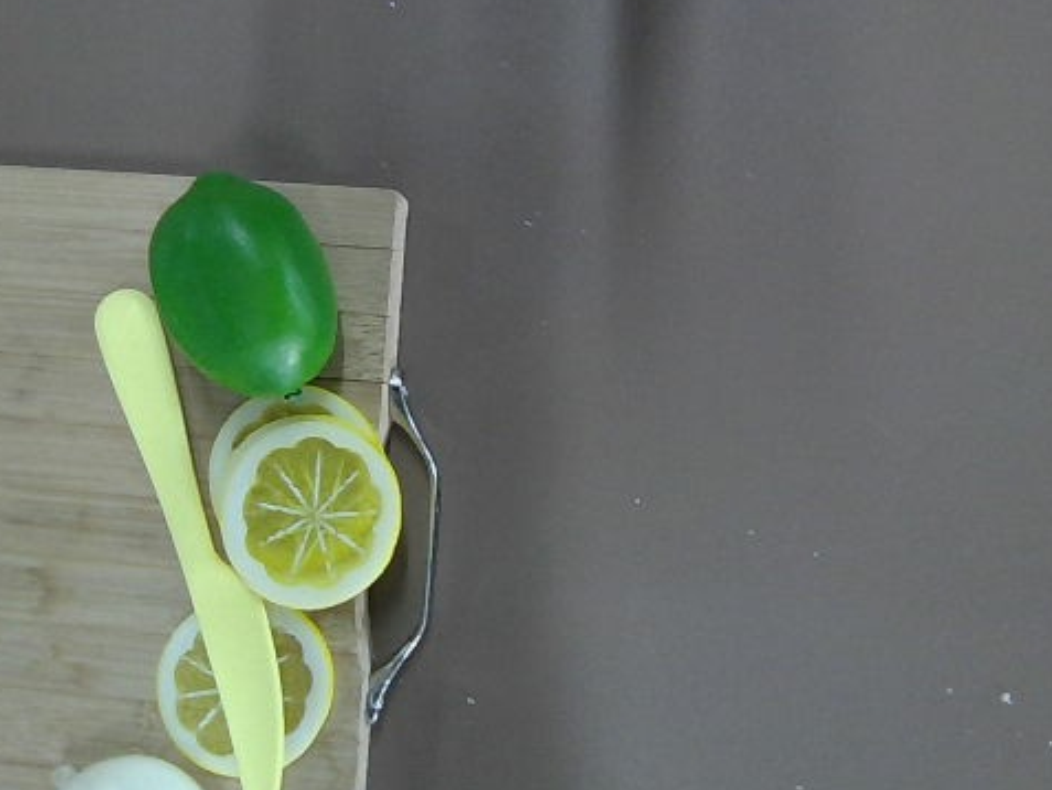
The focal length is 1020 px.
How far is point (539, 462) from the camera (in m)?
0.348
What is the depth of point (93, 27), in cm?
36.7
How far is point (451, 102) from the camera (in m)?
0.356
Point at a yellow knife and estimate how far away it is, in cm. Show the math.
Location: (192, 537)
Edges: (122, 291), (281, 785)
Size in pixels = √((281 - 122)² + (785 - 291)²) = 519 px
Physical size ≈ 16.8 cm
Depth = focal length × physical size / size in pixels = 1020 × 16.8 / 519 = 33.0 cm
